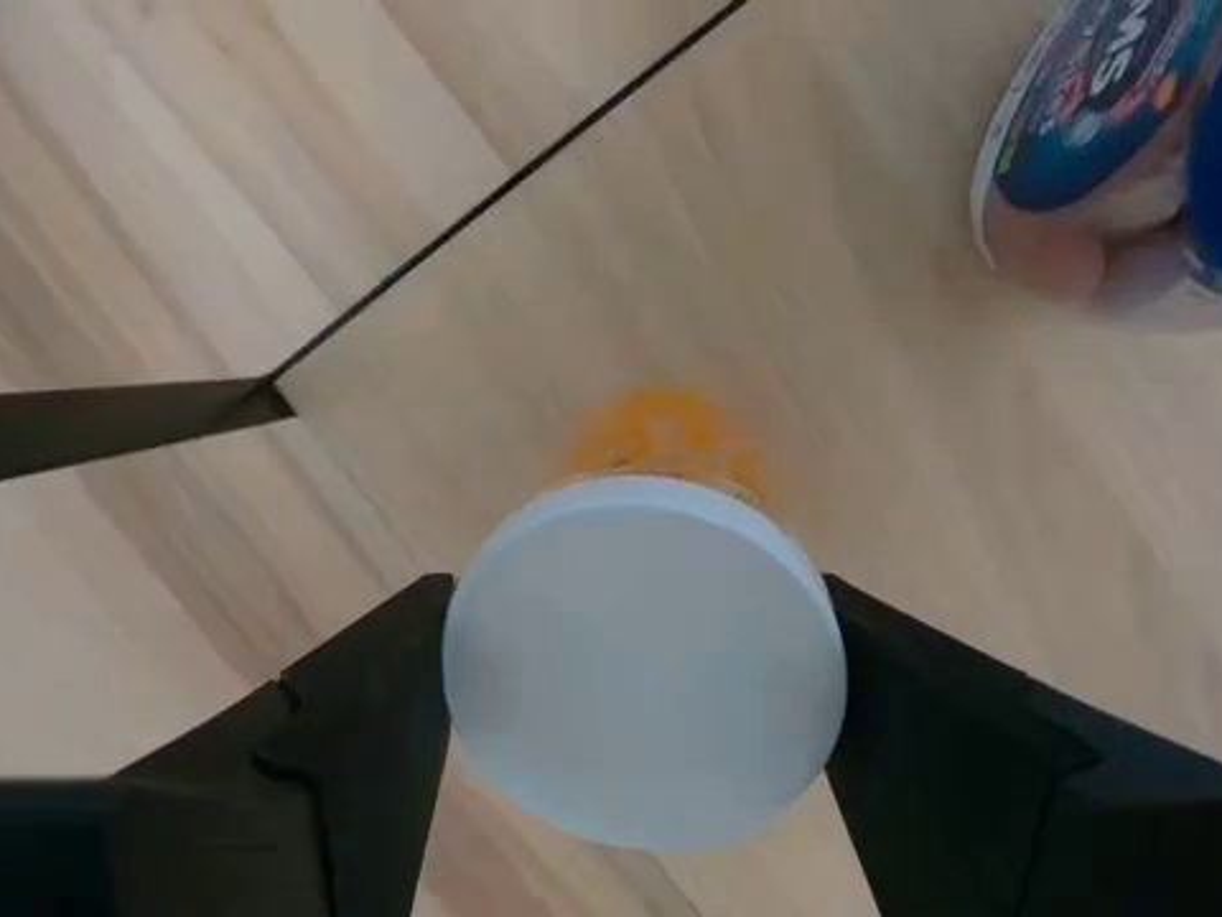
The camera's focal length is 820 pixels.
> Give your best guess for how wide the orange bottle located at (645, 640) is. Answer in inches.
From the image, the width of the orange bottle located at (645, 640) is estimated at 1.7 inches.
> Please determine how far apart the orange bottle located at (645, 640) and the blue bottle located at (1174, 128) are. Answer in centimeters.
A string stretched from the orange bottle located at (645, 640) to the blue bottle located at (1174, 128) would measure 9.0 centimeters.
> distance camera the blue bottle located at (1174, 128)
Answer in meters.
In this image, the depth of the blue bottle located at (1174, 128) is roughly 0.100 meters.
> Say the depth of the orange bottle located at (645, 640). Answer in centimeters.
The distance between the lens and the orange bottle located at (645, 640) is 8.9 centimeters.
